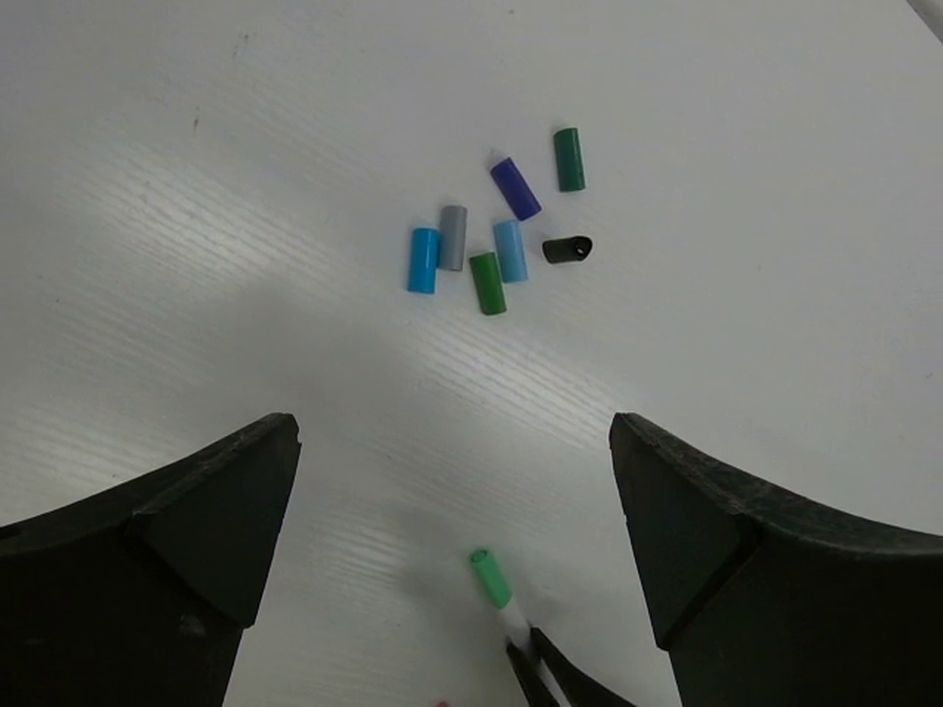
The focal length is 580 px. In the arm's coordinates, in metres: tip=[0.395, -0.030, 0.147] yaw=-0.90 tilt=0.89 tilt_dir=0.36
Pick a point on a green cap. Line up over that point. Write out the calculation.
Green cap: at (482, 560)
Going straight down, the gripper lands at: (366, 382)
Offset right in the picture ≈ 0.058 m
Offset up in the picture ≈ -0.094 m
Picture right, in the arm's axes = (cos(yaw), sin(yaw)) = (cos(-0.90), sin(-0.90)) = (0.622, -0.783)
Picture up, in the arm's axes = (-sin(yaw), cos(yaw)) = (0.783, 0.622)
Move = offset right × picture right + offset up × picture up = 0.058 × (0.622, -0.783) + (-0.094) × (0.783, 0.622) = (-0.038, -0.104) m
New position = tip + move = (0.395, -0.030) + (-0.038, -0.104) = (0.357, -0.134) m
Distance to move = √((-0.038)² + (-0.104)²) = 0.111 m
Lined up before moving (within 0.02 m)? 0.111 ≥ 0.02, so no
